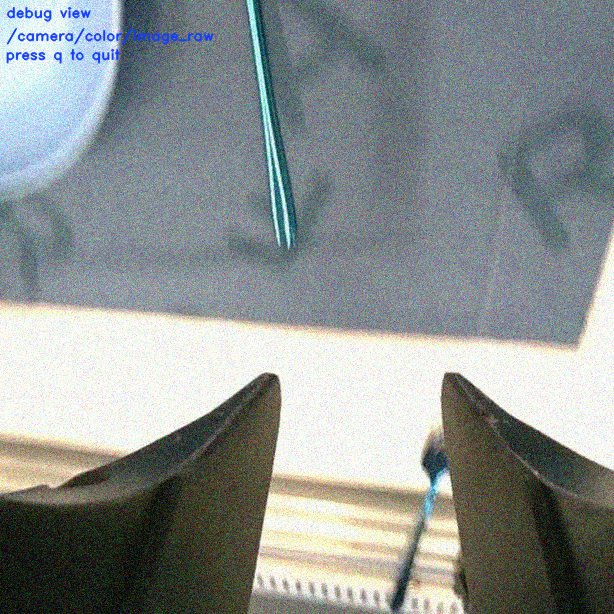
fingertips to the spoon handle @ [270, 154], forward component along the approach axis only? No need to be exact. ~12 cm.
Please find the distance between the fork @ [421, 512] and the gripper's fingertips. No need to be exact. ~24 cm.
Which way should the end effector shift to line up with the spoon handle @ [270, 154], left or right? Left.
